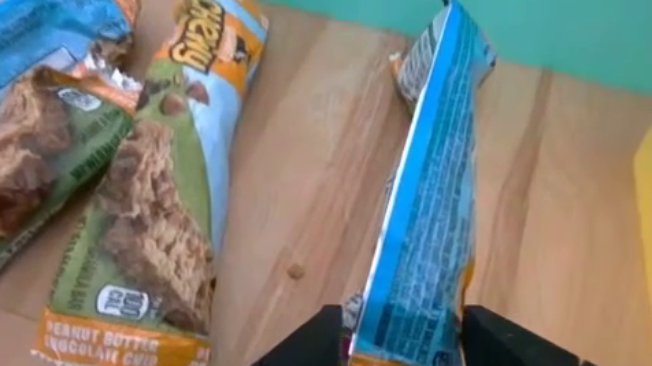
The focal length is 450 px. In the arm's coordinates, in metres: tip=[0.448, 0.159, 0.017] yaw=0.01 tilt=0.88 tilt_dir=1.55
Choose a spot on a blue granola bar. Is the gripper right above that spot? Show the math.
Blue granola bar: at (421, 265)
Spot straight below the gripper: (404, 321)
Offset right in the image ≈ 0.004 m
Offset up in the image ≈ 0.012 m
Image right, in the arm's axes = (cos(yaw), sin(yaw)) = (cos(0.01), sin(0.01)) = (1.000, 0.010)
Image up, in the arm's axes = (-sin(yaw), cos(yaw)) = (-0.010, 1.000)
Move = offset right × image right + offset up × image up = 0.004 × (1.000, 0.010) + 0.012 × (-0.010, 1.000) = (0.004, 0.012) m
New position = tip + move = (0.448, 0.159) + (0.004, 0.012) = (0.452, 0.171) m
Distance to move = √(0.004² + 0.012²) = 0.013 m
Lined up (within 0.02 m)? 0.013 < 0.02, so yes
